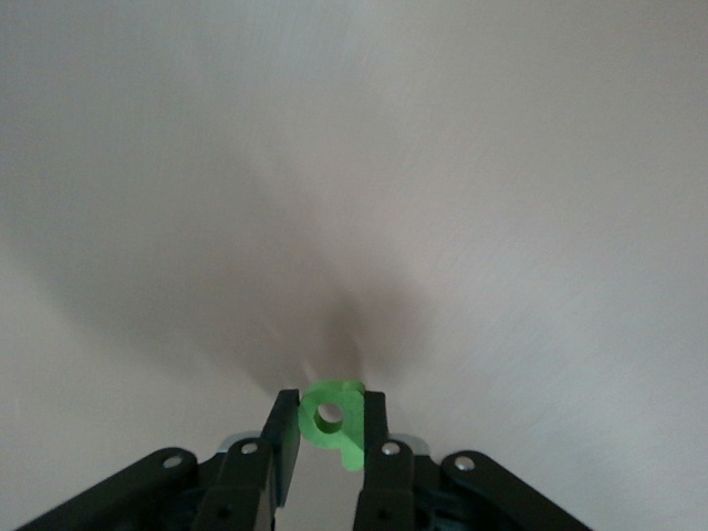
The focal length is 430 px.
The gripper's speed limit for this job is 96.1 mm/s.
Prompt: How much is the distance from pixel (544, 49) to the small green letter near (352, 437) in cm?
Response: 15 cm

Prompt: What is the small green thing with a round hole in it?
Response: It looks like a green letter, possibly a lowercase a.

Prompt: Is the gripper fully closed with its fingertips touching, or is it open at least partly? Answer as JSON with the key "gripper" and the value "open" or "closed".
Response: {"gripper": "open"}

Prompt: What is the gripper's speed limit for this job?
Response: 96.1 mm/s

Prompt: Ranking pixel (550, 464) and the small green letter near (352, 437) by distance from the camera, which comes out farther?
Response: pixel (550, 464)

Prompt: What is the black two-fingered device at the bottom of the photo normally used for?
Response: Gripping and holding objects

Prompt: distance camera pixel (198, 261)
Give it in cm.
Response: 17 cm

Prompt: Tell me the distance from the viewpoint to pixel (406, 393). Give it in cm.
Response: 18 cm

